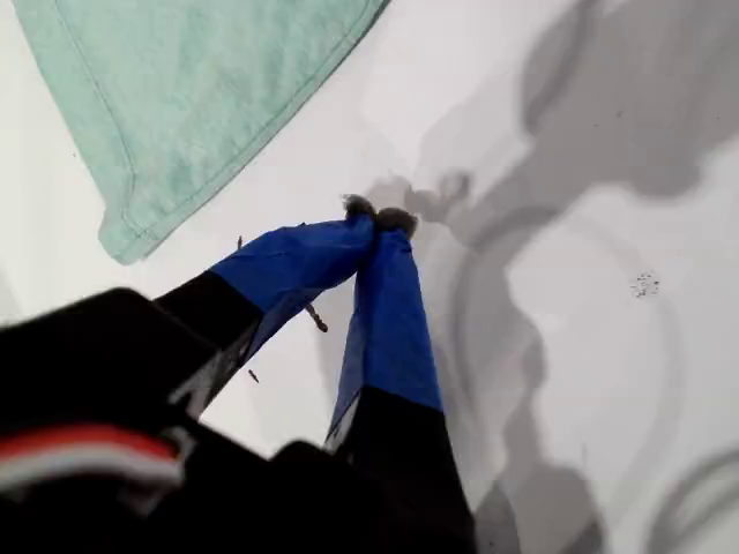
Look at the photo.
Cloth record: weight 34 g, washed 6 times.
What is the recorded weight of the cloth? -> 34 g
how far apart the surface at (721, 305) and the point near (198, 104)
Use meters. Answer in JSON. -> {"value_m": 0.211}
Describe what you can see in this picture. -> A black gripper with blue-covered fingers is closed over a white surface, with a pale green cloth at the upper left, a few small dark bits scattered about, and grey shadows on the right.
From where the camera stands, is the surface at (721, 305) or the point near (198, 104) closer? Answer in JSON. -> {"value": "surface at (721, 305)"}
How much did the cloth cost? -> I can't tell the cloth's price from the photo.
